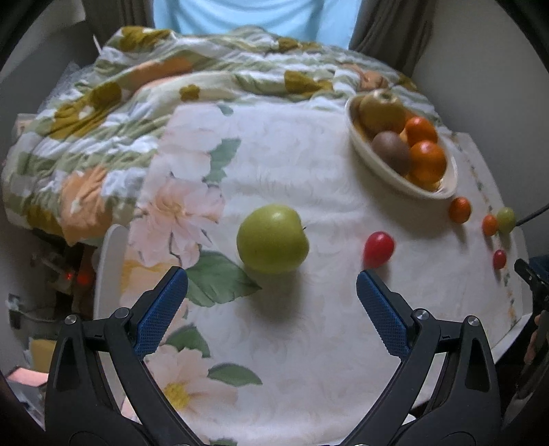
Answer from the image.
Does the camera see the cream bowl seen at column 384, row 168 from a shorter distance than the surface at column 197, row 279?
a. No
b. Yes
a
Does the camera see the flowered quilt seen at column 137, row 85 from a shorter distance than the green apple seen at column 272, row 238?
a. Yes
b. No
b
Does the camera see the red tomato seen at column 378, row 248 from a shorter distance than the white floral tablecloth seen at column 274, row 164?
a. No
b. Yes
b
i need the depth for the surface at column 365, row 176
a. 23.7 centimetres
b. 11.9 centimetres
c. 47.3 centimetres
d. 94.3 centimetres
a
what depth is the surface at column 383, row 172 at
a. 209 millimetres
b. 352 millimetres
a
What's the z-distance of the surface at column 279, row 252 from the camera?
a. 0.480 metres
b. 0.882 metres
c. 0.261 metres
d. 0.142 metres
d
